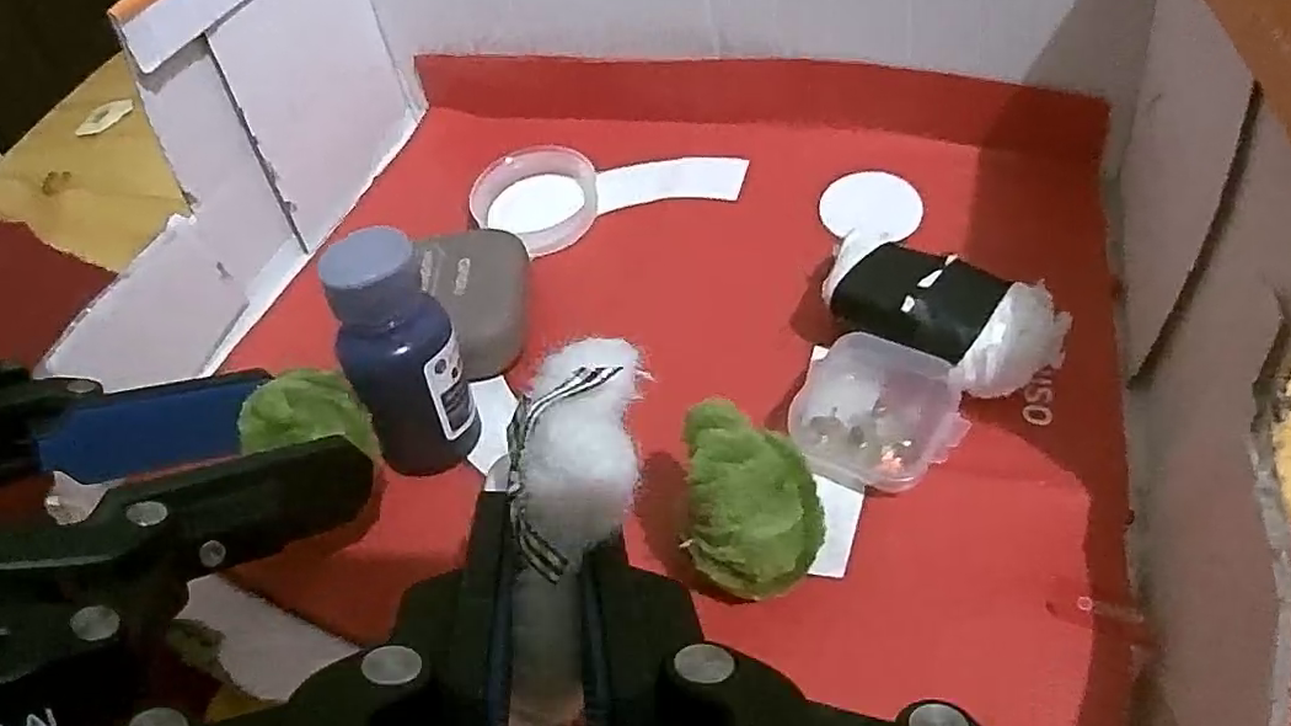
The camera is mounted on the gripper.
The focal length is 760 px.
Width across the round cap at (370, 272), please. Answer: The width across the round cap at (370, 272) works out to 2.0 centimetres.
